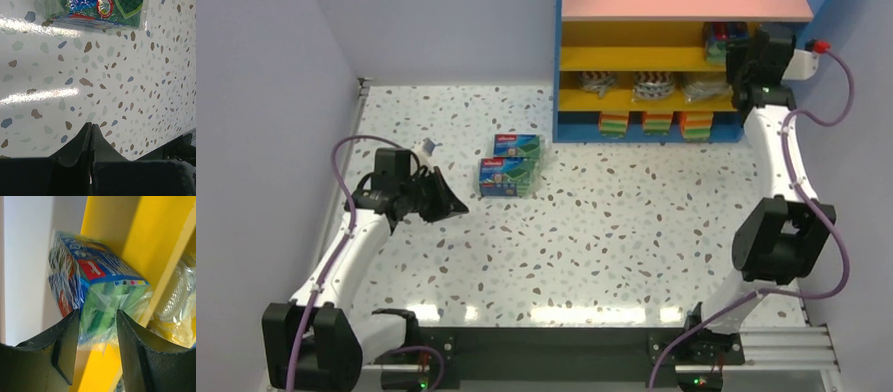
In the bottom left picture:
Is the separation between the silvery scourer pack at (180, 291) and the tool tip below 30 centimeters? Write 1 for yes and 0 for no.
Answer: 1
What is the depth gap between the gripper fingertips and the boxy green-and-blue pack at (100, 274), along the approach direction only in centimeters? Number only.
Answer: 2.1
